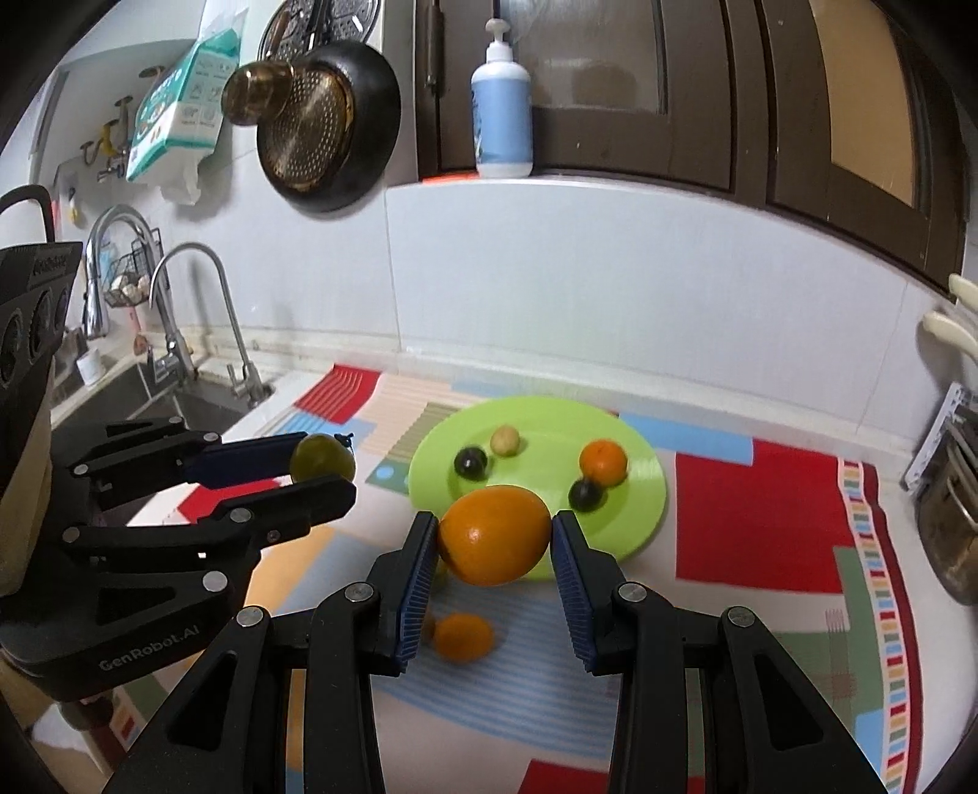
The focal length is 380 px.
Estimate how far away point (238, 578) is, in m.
0.07
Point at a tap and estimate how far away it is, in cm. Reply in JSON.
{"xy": [249, 384], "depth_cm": 45.9}
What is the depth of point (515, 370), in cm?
41.3
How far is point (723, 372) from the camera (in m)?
0.34
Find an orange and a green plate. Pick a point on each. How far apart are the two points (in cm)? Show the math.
Orange: at (494, 533), depth ≈ 10.4 cm
Green plate: at (555, 428), depth ≈ 37.3 cm
Difference across the image ≈ 6.5 cm
Depth difference = 37.3 − 10.4 = 26.9 cm
Total distance = √(difference across the image² + depth difference²) = √(6.5² + 26.9²) = 27.7 cm
